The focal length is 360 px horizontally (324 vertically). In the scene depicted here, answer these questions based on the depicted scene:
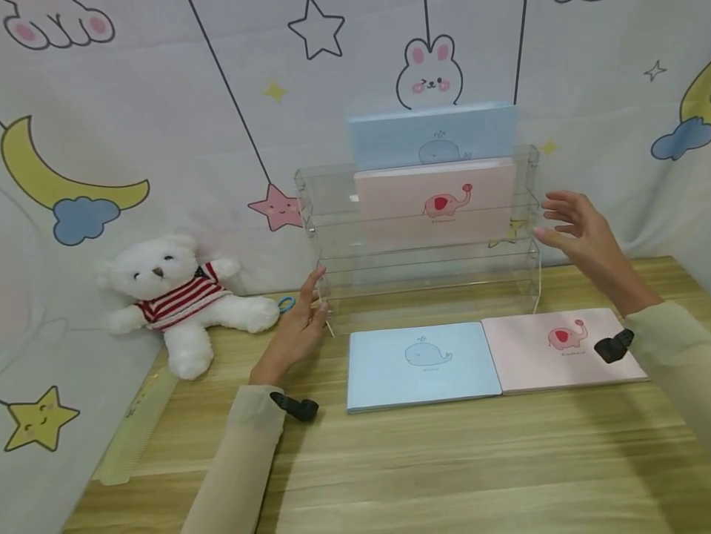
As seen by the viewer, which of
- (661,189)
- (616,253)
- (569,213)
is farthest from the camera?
(661,189)

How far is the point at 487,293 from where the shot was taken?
660mm

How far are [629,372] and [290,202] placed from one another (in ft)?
2.01

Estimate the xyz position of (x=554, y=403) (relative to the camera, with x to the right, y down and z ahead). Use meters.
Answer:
(0.282, 0.217, 0.482)

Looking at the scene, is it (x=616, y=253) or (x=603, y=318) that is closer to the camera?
(x=616, y=253)

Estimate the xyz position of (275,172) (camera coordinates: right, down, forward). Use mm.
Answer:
(-125, -167, 602)

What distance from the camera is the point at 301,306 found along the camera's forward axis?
581 millimetres

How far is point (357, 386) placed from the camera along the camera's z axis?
0.55 m

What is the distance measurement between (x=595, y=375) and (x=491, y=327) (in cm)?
17.1

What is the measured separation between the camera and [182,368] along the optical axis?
0.61 meters

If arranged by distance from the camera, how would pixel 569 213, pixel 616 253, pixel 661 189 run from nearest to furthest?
pixel 616 253
pixel 569 213
pixel 661 189

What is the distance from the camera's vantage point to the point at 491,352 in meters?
0.55

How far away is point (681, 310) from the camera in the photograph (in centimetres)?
33.6

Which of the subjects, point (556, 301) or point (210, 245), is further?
point (210, 245)

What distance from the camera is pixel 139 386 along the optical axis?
64.4 cm

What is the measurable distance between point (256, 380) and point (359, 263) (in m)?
0.28

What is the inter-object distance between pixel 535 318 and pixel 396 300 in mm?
254

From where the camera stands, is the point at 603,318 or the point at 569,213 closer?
the point at 569,213

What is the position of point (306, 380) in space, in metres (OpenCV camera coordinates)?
(-0.077, 0.202, 0.598)

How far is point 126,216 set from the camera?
0.66 metres

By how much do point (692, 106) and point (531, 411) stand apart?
539mm

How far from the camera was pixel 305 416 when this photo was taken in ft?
1.73

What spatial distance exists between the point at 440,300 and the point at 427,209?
0.22m
